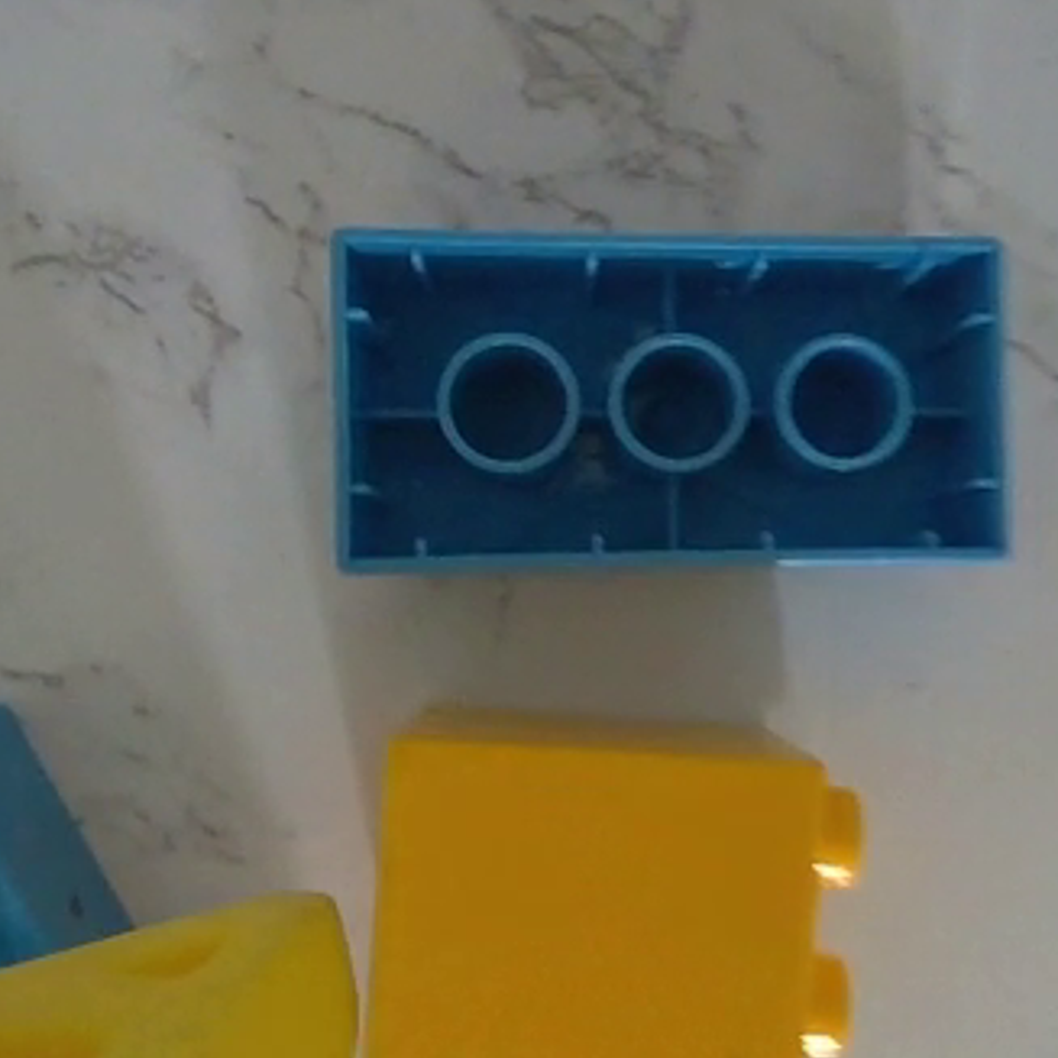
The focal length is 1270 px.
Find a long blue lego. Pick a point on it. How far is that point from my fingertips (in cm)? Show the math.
Where the fingertips would meet: pixel (733, 968), depth ~ 9.5 cm
Long blue lego: pixel (554, 399), depth ~ 12.5 cm
Forward = object depth - fingertip depth = 12.5 - 9.5 = 3.0 cm
Right of the fingertips ~ -1.7 cm
Down from the fingertips ~ -4.7 cm
Distance = sqrt(forward**2 + right**2 + down**2) = sqrt(3.0**2 + (-1.7)**2 + (-4.7)**2) = 5.8 cm
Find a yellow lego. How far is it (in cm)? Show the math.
Position in the image: (600, 888)
Edges: (378, 904), (814, 932)
Span in the image = sqrt((814 - 378)**2 + (932 - 904)**2) = 437 px
True span ~ 3.8 cm
Depth = focal length * true span / span in the image = 1270 * 3.8 / 437 = 11.0 cm
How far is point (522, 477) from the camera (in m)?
0.121
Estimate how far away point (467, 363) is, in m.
0.119
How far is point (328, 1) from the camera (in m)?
0.138
